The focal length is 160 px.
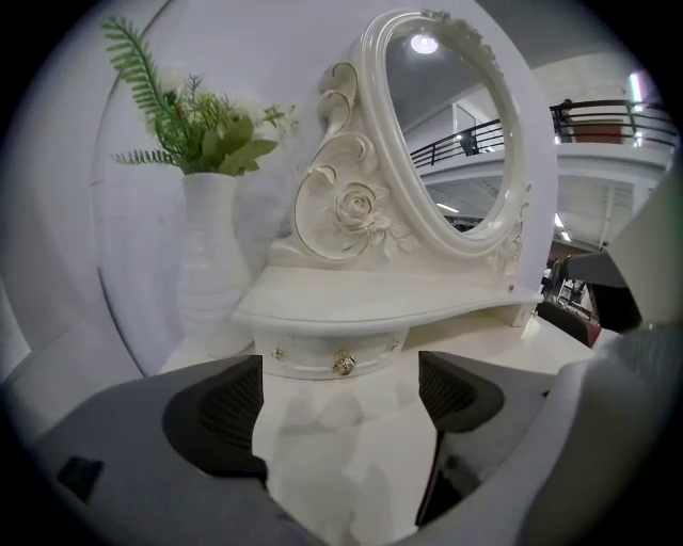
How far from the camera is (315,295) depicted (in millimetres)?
164

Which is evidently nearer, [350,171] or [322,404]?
[322,404]

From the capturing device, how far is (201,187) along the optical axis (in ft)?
0.353

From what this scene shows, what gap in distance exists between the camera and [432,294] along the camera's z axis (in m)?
0.209

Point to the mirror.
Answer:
[448,134]

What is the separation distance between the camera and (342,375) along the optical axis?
0.533 ft

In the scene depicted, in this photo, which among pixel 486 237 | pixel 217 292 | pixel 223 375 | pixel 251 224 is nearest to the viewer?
pixel 223 375

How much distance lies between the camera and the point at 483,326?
11.54 inches

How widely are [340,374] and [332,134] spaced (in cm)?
30.4

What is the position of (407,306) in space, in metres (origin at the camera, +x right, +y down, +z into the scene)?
(0.069, 0.036, 0.162)

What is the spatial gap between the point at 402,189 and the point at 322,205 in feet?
0.403

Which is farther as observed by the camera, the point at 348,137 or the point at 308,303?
the point at 348,137

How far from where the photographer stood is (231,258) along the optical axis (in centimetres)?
15.1

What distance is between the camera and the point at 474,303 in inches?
7.54

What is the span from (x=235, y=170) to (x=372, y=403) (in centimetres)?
28.7

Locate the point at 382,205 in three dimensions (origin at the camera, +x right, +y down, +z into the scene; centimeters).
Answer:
(6.2, -10.5, 23.4)

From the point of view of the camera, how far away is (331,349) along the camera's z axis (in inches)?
5.84

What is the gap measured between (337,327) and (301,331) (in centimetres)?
2.8
